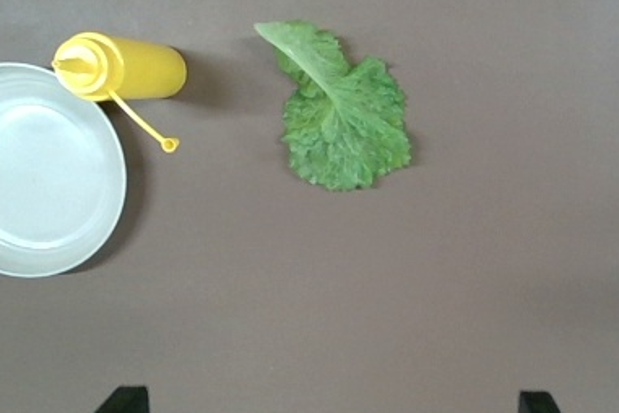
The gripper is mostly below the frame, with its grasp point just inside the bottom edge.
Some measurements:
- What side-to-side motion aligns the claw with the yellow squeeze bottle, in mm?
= 179 to the left
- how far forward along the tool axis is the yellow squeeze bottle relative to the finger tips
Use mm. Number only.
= 282
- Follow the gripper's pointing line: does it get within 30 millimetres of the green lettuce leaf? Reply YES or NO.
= NO
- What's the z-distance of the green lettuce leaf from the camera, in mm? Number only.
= 562
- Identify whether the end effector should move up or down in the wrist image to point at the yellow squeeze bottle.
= up
